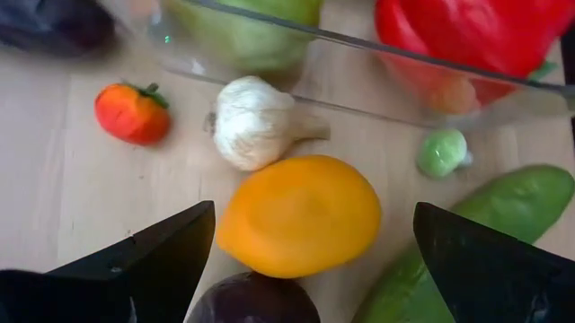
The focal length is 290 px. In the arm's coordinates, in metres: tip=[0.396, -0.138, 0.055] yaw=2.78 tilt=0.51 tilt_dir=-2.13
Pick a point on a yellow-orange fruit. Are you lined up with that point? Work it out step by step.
Yellow-orange fruit: at (301, 215)
Spot straight below the gripper: (312, 214)
Error right in the picture ≈ -0.004 m
Error up in the picture ≈ 0.000 m
Picture right, in the arm's axes = (cos(yaw), sin(yaw)) = (cos(2.78), sin(2.78)) = (-0.935, 0.354)
Picture up, in the arm's axes = (-sin(yaw), cos(yaw)) = (-0.354, -0.935)
Move = error right × picture right + error up × picture up = -0.004 × (-0.935, 0.354) + 0.000 × (-0.354, -0.935) = (0.004, -0.001) m
New position = tip + move = (0.396, -0.138) + (0.004, -0.001) = (0.400, -0.139) m
Length of the move = √(0.004² + (-0.001)²) = 0.004 m
Lined up (within 0.02 m)? 0.004 < 0.02, so yes
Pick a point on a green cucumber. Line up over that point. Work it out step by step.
Green cucumber: at (516, 205)
Spot straight below the gripper: (312, 214)
Error right in the picture ≈ 0.106 m
Error up in the picture ≈ 0.004 m
Picture right, in the arm's axes = (cos(yaw), sin(yaw)) = (cos(2.78), sin(2.78)) = (-0.935, 0.354)
Picture up, in the arm's axes = (-sin(yaw), cos(yaw)) = (-0.354, -0.935)
Move = error right × picture right + error up × picture up = 0.106 × (-0.935, 0.354) + 0.004 × (-0.354, -0.935) = (-0.101, 0.034) m
New position = tip + move = (0.396, -0.138) + (-0.101, 0.034) = (0.295, -0.104) m
Length of the move = √((-0.101)² + 0.034²) = 0.107 m
Lined up already (within 0.02 m)? 0.107 ≥ 0.02, so no
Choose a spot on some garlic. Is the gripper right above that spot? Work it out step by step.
Garlic: at (256, 121)
Spot straight below the gripper: (312, 214)
Error right in the picture ≈ -0.023 m
Error up in the picture ≈ 0.041 m
Picture right, in the arm's axes = (cos(yaw), sin(yaw)) = (cos(2.78), sin(2.78)) = (-0.935, 0.354)
Picture up, in the arm's axes = (-sin(yaw), cos(yaw)) = (-0.354, -0.935)
Move = error right × picture right + error up × picture up = -0.023 × (-0.935, 0.354) + 0.041 × (-0.354, -0.935) = (0.007, -0.046) m
New position = tip + move = (0.396, -0.138) + (0.007, -0.046) = (0.403, -0.184) m
Length of the move = √(0.007² + (-0.046)²) = 0.047 m
Lined up (within 0.02 m)? 0.047 ≥ 0.02, so no
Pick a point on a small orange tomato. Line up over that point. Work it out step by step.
Small orange tomato: at (133, 111)
Spot straight below the gripper: (312, 214)
Error right in the picture ≈ -0.081 m
Error up in the picture ≈ 0.048 m
Picture right, in the arm's axes = (cos(yaw), sin(yaw)) = (cos(2.78), sin(2.78)) = (-0.935, 0.354)
Picture up, in the arm's axes = (-sin(yaw), cos(yaw)) = (-0.354, -0.935)
Move = error right × picture right + error up × picture up = -0.081 × (-0.935, 0.354) + 0.048 × (-0.354, -0.935) = (0.059, -0.074) m
New position = tip + move = (0.396, -0.138) + (0.059, -0.074) = (0.455, -0.212) m
Length of the move = √(0.059² + (-0.074)²) = 0.095 m
Lined up already (within 0.02 m)? 0.095 ≥ 0.02, so no
